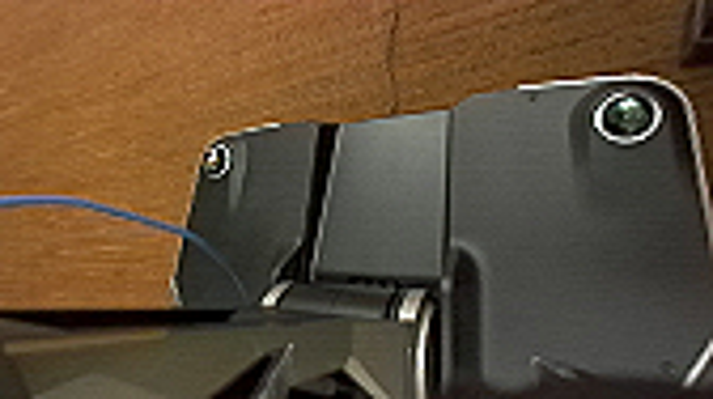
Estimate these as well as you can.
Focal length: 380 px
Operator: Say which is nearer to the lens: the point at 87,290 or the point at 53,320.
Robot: point at 53,320
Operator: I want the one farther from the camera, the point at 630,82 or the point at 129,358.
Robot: point at 630,82
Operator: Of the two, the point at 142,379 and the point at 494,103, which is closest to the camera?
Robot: point at 142,379
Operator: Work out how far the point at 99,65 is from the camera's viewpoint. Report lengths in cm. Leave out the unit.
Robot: 125.4
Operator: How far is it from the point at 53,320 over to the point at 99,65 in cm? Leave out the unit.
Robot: 138.6
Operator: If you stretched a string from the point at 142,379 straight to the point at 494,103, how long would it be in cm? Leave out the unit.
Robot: 43.0
